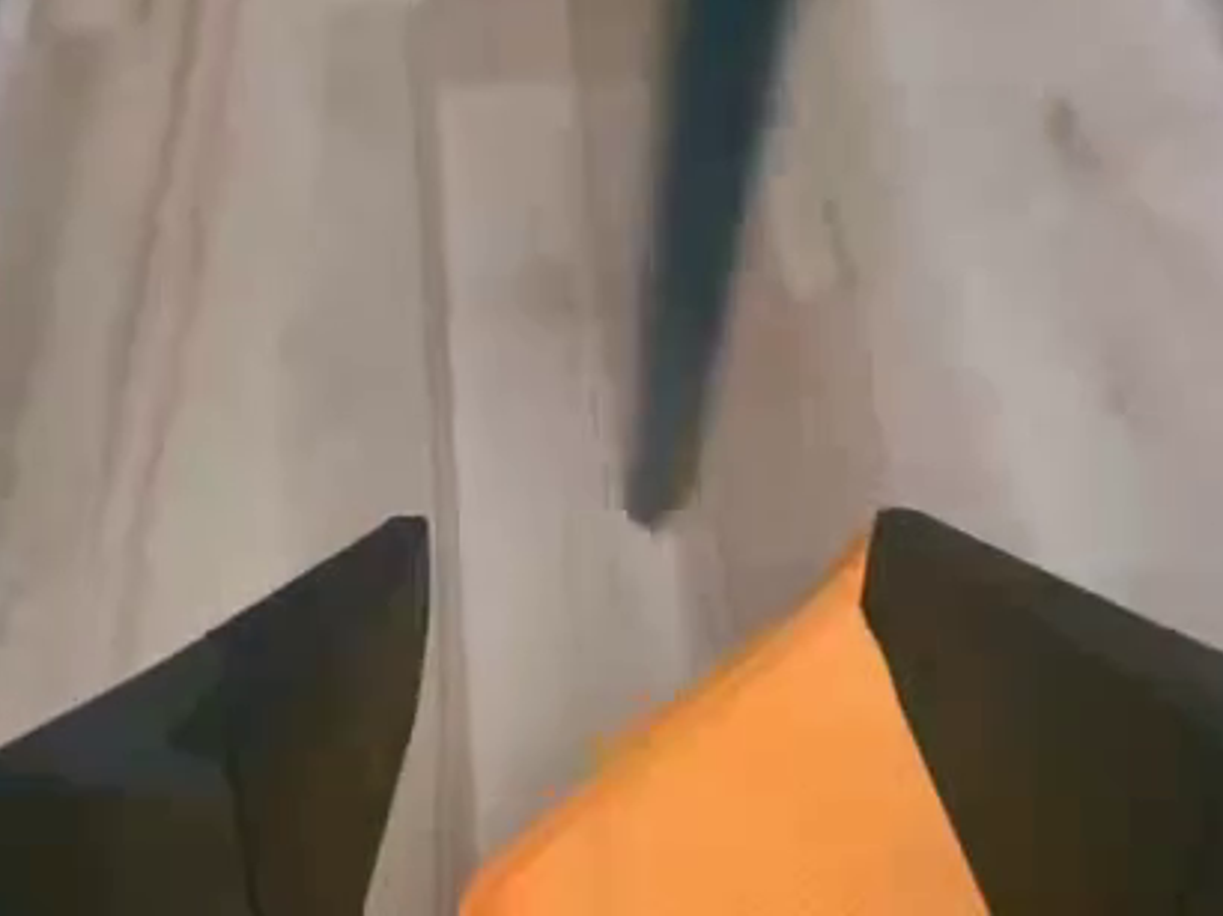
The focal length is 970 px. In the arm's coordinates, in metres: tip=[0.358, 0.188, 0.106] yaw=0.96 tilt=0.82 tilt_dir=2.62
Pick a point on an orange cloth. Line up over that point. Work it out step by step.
Orange cloth: pixel (750, 783)
Where the gripper would land: (658, 695)
Offset right in the picture ≈ 0.017 m
Offset up in the picture ≈ -0.019 m
Picture right, in the arm's axes = (cos(yaw), sin(yaw)) = (cos(0.96), sin(0.96)) = (0.574, 0.819)
Picture up, in the arm's axes = (-sin(yaw), cos(yaw)) = (-0.819, 0.574)
Move = offset right × picture right + offset up × picture up = 0.017 × (0.574, 0.819) + (-0.019) × (-0.819, 0.574) = (0.025, 0.003) m
New position = tip + move = (0.358, 0.188) + (0.025, 0.003) = (0.383, 0.191) m
Distance to move = √(0.025² + 0.003²) = 0.025 m
Lined up to begin with (within 0.02 m)? 0.025 ≥ 0.02, so no
